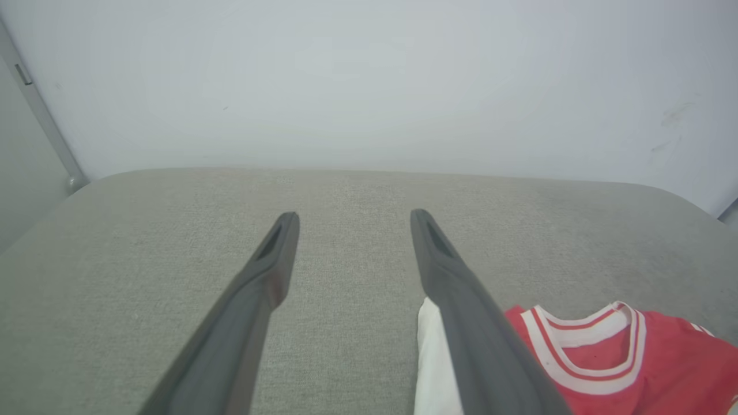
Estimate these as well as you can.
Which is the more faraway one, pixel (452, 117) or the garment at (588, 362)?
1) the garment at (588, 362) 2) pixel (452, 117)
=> 2
